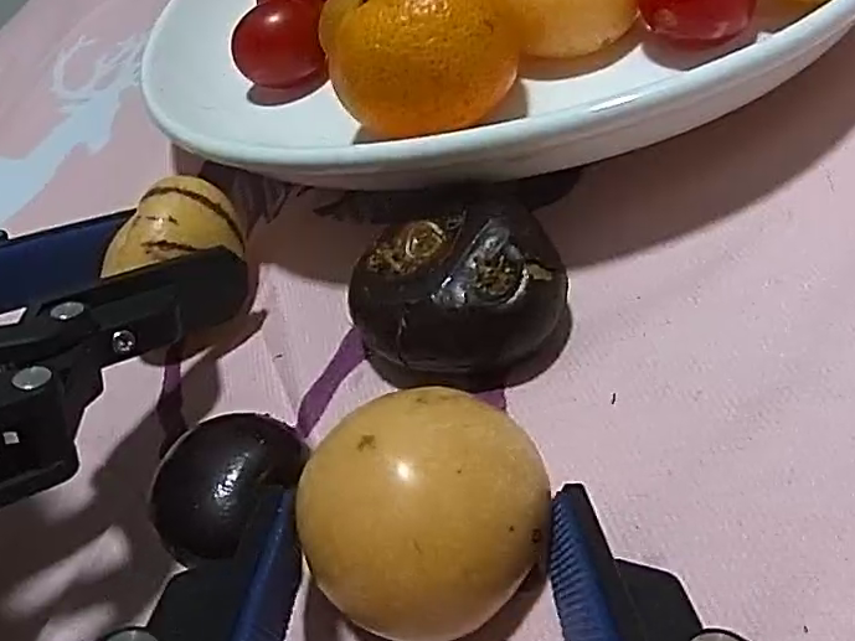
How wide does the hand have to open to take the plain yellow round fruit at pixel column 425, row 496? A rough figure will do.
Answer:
0.04 m
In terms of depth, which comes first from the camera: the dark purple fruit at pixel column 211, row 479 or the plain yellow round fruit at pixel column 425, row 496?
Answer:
the plain yellow round fruit
